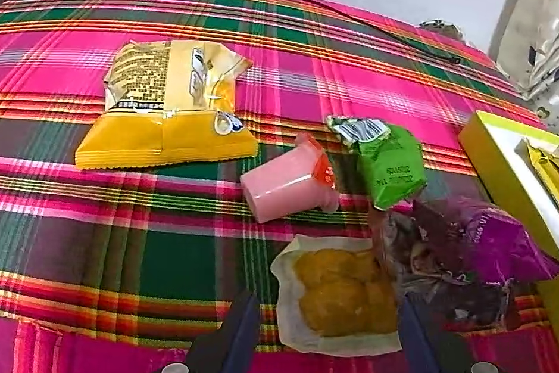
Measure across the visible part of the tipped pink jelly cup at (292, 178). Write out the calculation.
Actual size: about 4.6 cm
Edge pixels: (243, 192), (331, 168)
Size in the image = sqrt((331 - 243)^2 + (192 - 168)^2) = 91 px
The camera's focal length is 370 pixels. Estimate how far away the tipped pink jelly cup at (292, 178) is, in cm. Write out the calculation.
Distance = focal length * actual size / size in the image = 370 * 4.6 / 91 = 18.7 cm
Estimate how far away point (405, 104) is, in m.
0.332
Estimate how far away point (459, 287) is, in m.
0.170
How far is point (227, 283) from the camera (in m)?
0.167
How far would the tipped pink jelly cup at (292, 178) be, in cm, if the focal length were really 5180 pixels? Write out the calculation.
Distance = focal length * actual size / size in the image = 5180 * 4.6 / 91 = 261.8 cm
